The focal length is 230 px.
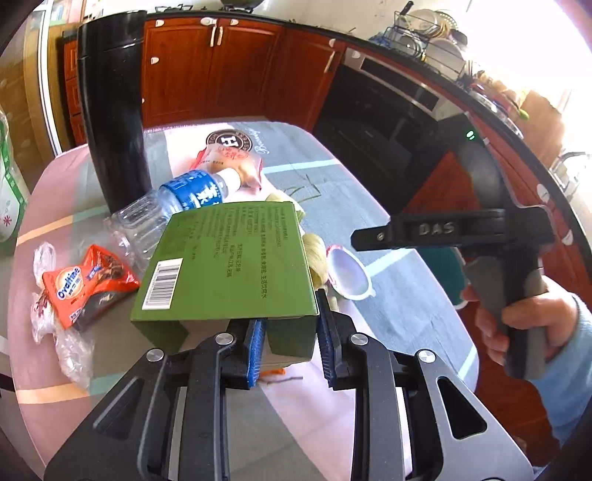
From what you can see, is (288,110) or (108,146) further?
(288,110)

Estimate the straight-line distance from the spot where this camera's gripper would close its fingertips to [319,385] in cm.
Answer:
11.3

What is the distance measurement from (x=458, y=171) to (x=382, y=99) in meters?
0.381

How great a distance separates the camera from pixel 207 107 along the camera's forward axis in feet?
3.714

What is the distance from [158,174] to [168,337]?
26.4 cm

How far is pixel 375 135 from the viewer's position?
76.6 centimetres

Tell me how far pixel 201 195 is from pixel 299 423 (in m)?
0.228

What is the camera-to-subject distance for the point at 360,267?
256 mm

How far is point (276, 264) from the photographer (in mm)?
112

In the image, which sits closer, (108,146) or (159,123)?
(108,146)

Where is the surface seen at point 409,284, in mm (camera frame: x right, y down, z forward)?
(166, 61, 280)

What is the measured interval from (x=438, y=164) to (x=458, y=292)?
40.6cm

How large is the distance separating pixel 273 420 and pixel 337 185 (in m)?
0.338

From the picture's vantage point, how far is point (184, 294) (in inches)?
3.84

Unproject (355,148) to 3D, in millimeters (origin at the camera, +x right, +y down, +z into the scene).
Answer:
(279, -386, 875)

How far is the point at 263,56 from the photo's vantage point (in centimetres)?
100.7

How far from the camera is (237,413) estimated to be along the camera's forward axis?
0.146 metres

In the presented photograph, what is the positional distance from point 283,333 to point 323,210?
243 millimetres

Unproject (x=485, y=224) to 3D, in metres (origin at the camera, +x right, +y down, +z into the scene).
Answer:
(0.111, -0.009, 0.094)

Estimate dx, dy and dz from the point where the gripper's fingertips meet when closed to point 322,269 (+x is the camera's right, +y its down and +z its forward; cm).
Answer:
(2.8, -1.1, 5.6)

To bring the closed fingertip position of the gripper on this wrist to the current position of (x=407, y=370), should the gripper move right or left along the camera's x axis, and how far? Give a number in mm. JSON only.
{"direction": "right", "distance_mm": 40}

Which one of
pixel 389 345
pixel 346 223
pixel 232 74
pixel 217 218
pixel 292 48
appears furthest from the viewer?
pixel 232 74

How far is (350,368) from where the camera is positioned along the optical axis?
6.5 centimetres

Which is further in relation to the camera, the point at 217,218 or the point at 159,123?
the point at 159,123

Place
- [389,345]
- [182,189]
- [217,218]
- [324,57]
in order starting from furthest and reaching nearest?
1. [324,57]
2. [389,345]
3. [182,189]
4. [217,218]

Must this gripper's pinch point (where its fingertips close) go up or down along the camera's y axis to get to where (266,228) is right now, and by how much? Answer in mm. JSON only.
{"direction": "up", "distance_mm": 42}

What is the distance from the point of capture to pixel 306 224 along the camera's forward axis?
0.971 ft
